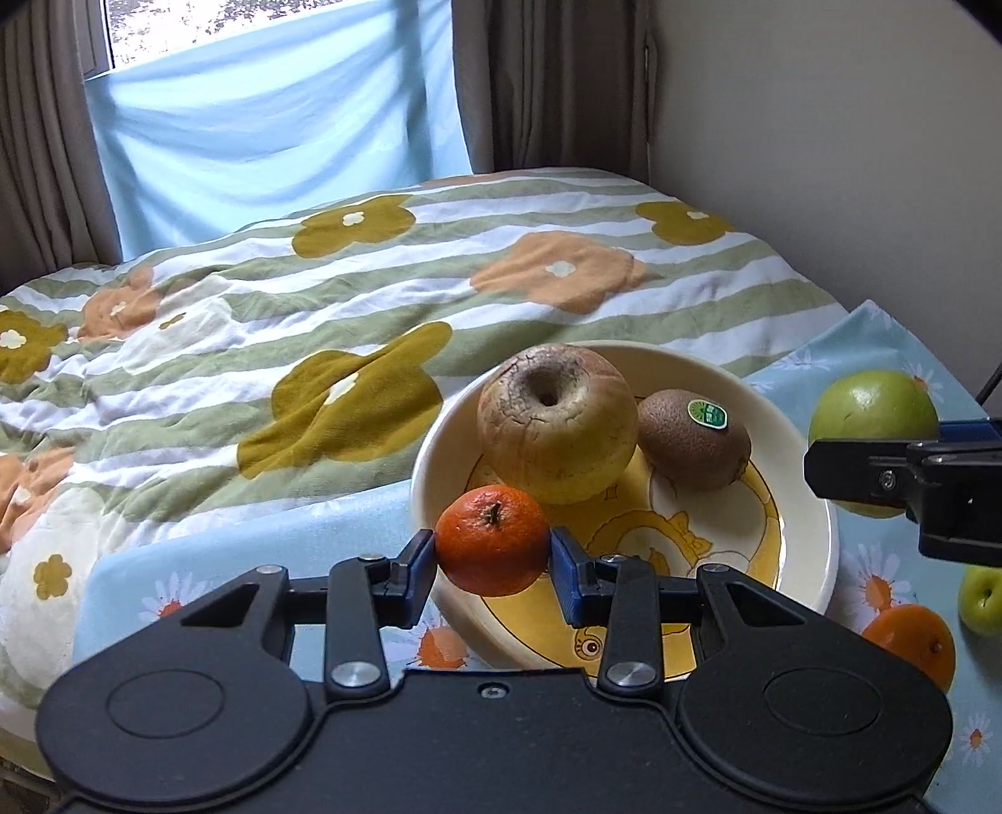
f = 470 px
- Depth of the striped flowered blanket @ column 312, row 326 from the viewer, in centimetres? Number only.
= 68.0
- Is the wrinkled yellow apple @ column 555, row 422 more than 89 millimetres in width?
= nope
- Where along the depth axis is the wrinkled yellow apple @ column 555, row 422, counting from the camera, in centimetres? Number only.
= 18.5
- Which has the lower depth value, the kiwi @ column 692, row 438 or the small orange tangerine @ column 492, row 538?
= small orange tangerine
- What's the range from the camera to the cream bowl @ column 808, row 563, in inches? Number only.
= 6.8
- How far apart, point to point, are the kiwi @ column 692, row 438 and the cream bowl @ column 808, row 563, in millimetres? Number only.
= 84
